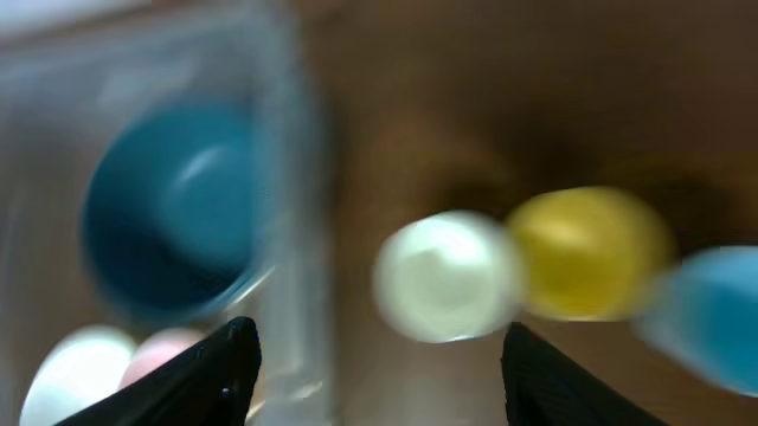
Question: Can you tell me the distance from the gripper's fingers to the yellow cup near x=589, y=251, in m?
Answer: ~0.190 m

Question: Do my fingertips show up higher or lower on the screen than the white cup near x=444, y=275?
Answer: Lower

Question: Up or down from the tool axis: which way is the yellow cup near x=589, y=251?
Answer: Down

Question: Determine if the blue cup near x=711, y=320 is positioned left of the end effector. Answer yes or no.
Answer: No

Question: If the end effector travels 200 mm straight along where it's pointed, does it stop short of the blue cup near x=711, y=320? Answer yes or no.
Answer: No

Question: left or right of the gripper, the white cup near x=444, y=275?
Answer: Right

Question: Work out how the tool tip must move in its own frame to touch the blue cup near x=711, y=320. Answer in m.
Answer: Right: 0.183 m, down: 0.069 m, forward: 0.094 m

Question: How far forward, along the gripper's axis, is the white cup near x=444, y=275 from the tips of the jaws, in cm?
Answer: ~13.3 cm

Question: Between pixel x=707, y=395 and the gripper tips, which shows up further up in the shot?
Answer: The gripper tips

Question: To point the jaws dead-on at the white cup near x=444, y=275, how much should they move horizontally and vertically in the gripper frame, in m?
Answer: Right: 0.043 m, down: 0.066 m

